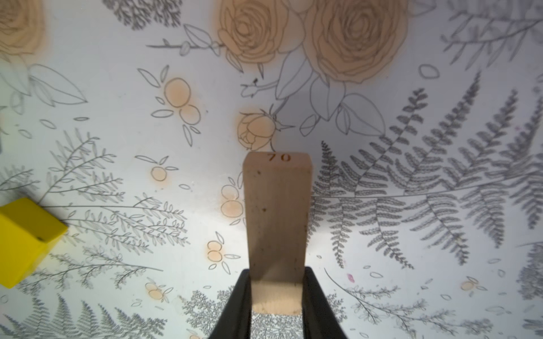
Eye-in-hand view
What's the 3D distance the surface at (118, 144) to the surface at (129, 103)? 0.9 in
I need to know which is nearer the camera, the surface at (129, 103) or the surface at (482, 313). the surface at (129, 103)
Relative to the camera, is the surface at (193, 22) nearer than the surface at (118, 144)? yep
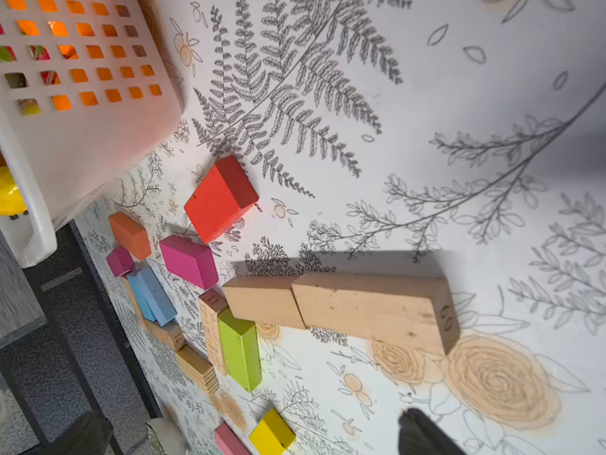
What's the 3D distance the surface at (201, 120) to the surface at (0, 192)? 6.7 in
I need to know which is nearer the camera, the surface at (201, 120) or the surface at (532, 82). the surface at (532, 82)
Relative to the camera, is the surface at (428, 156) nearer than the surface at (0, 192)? yep
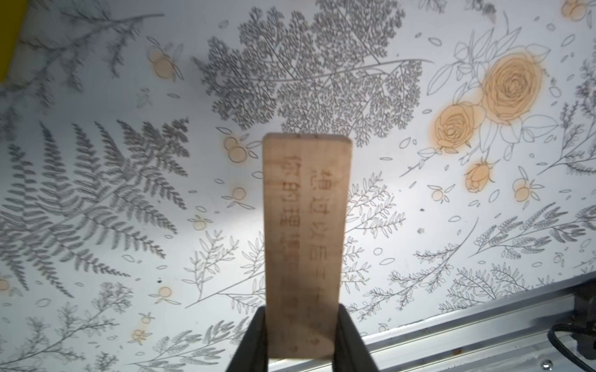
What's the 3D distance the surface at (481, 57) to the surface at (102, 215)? 10.0 in
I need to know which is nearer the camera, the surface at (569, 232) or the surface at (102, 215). the surface at (102, 215)
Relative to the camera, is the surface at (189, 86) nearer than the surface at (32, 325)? yep
